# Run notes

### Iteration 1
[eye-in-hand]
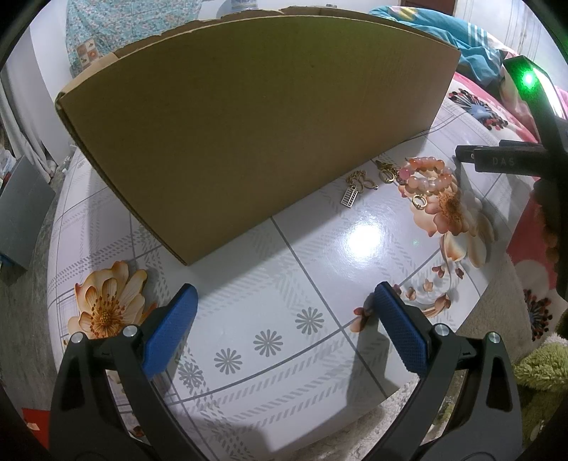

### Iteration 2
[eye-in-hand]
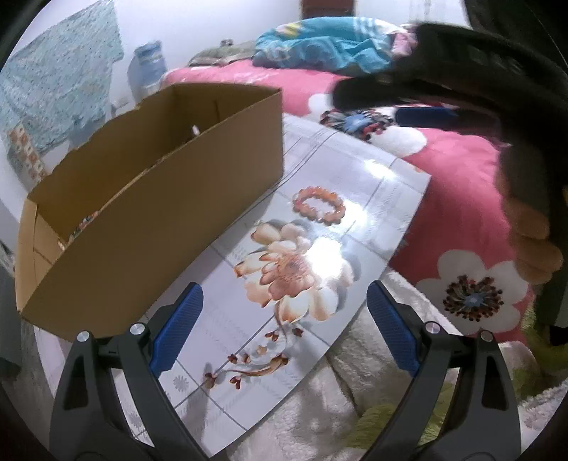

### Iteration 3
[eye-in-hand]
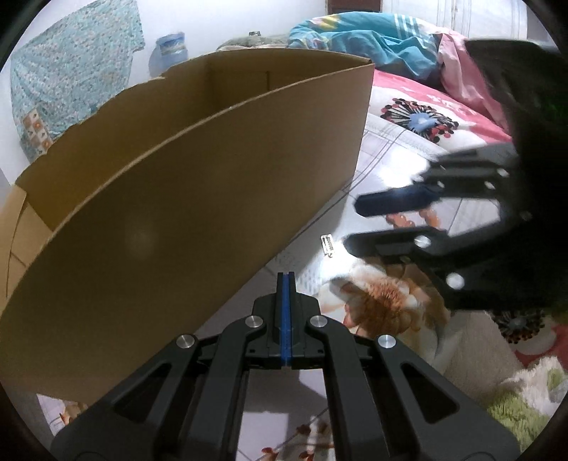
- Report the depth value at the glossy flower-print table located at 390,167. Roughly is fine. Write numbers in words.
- twenty centimetres
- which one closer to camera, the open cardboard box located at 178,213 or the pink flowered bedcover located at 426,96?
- the open cardboard box
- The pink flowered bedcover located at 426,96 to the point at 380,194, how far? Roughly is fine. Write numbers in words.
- thirty-seven centimetres
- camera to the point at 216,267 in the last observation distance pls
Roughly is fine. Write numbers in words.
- ten centimetres
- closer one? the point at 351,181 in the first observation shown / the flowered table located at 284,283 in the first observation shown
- the flowered table located at 284,283 in the first observation shown
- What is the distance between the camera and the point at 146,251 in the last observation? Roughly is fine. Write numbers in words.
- six centimetres
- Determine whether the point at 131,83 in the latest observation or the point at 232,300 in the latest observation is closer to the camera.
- the point at 232,300 in the latest observation
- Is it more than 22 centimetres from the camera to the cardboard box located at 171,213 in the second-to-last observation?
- no
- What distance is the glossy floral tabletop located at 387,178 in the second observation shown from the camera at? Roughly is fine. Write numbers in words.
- twenty-four centimetres
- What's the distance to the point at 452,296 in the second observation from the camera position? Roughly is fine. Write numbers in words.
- thirty centimetres
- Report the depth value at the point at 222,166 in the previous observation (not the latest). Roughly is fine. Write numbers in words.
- seventeen centimetres
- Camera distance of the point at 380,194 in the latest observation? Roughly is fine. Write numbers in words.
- thirteen centimetres
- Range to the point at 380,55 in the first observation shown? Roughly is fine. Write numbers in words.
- eight centimetres
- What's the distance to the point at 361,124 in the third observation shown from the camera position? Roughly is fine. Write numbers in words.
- fifteen centimetres
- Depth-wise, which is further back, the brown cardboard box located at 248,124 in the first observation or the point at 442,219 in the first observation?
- the point at 442,219 in the first observation
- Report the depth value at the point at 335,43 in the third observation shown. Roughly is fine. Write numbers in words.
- forty-six centimetres
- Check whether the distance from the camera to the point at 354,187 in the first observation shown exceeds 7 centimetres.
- yes
